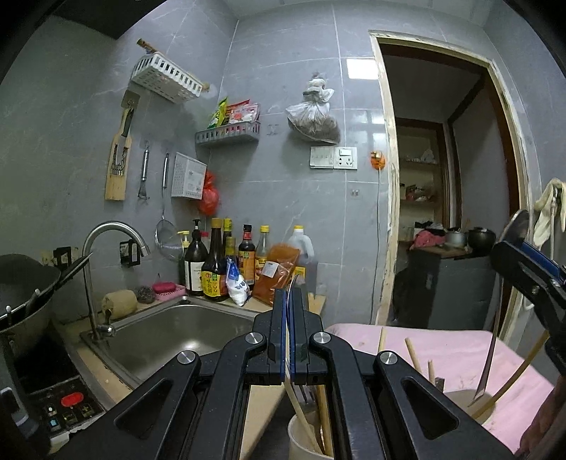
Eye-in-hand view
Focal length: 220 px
Q: Tell me the distance from the viewpoint to the point at x=312, y=78. No need to be exact. Answer in a sentence.
A: In this image, the depth of the point at x=312, y=78 is roughly 724 millimeters.
Q: In the actual world, the point at x=146, y=314 is how far from the point at x=150, y=131? No need to be exact. Answer in a sentence.
A: The straight-line distance between the point at x=146, y=314 and the point at x=150, y=131 is 568 millimeters.
Q: Estimate depth: the point at x=239, y=129. No need to be exact. Answer in a sentence.
A: The point at x=239, y=129 lies at roughly 713 millimeters from the camera.
